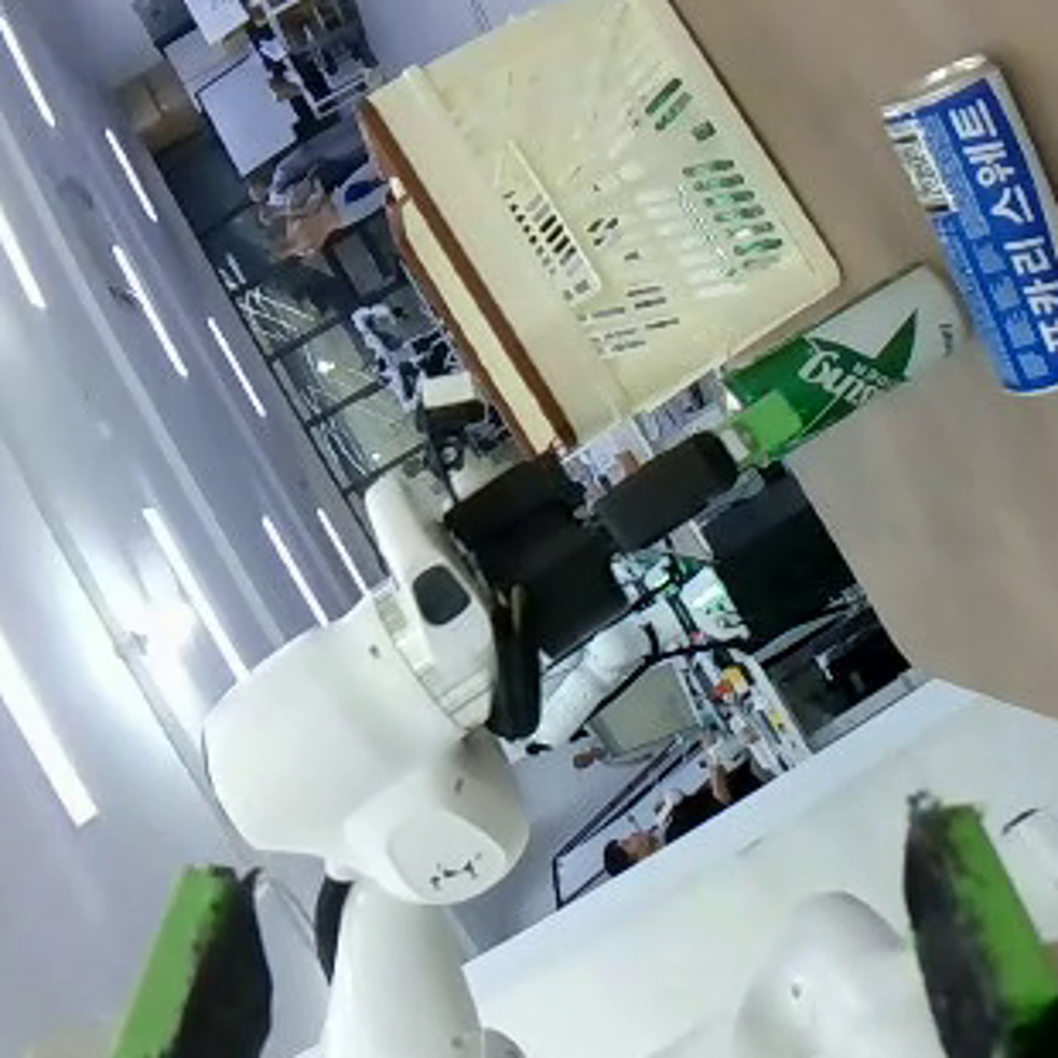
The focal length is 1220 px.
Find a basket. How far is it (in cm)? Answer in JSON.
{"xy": [609, 240], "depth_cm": 72.6}
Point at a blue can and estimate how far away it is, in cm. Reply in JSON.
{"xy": [957, 134], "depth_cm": 44.5}
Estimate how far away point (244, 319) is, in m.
5.850
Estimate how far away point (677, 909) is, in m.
1.940
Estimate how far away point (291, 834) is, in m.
0.574
